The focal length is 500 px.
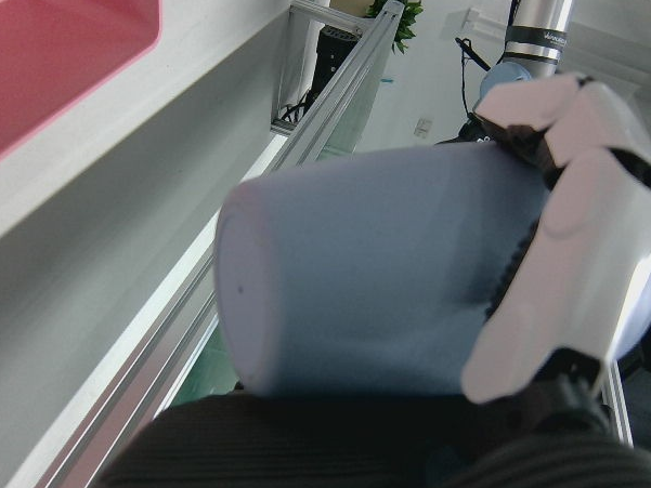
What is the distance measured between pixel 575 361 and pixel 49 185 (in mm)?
454

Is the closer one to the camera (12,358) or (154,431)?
(154,431)

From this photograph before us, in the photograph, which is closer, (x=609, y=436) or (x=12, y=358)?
(x=609, y=436)

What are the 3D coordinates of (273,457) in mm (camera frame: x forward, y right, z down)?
(76, -8, 33)

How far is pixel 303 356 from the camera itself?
0.298 feet

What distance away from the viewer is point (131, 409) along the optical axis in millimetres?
313

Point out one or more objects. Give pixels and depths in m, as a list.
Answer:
- cup (376, 268): 0.092 m

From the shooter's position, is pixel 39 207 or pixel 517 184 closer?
pixel 517 184

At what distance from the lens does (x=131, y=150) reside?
0.548 meters

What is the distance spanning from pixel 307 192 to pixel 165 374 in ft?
0.921

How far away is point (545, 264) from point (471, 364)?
0.77 inches

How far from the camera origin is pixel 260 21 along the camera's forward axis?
789 mm

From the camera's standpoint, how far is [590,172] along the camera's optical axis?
0.080m

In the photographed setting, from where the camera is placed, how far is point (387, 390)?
97mm

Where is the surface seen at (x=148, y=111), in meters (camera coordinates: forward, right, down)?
(0.553, -0.194, -0.145)

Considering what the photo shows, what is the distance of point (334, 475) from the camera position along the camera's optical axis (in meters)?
0.073

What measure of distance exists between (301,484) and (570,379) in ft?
0.134

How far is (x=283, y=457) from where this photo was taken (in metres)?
0.076
